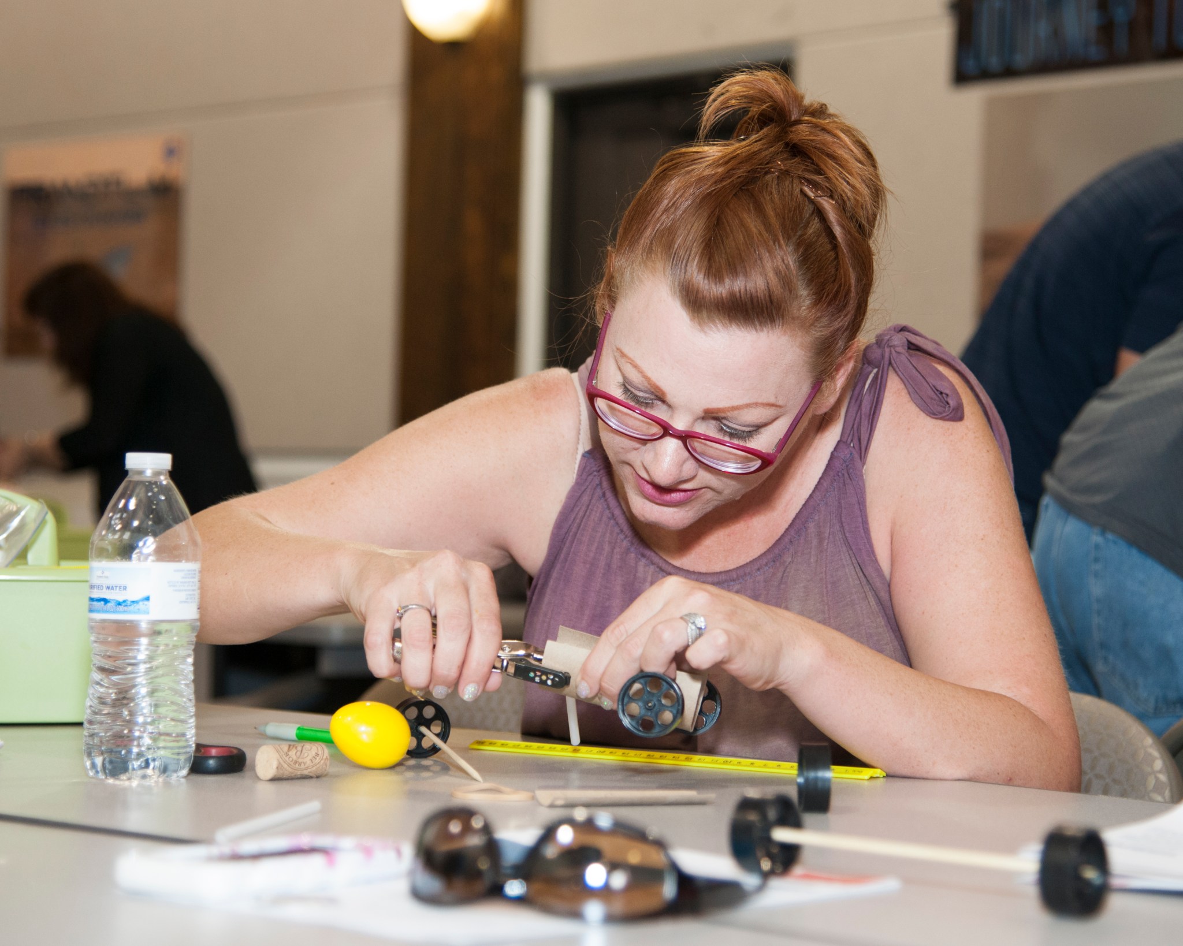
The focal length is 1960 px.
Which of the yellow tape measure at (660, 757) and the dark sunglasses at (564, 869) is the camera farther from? The yellow tape measure.
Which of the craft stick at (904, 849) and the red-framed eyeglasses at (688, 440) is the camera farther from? The red-framed eyeglasses.
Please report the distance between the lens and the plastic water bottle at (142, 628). 125.5 centimetres.
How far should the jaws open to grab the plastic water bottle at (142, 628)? 6.7 centimetres.
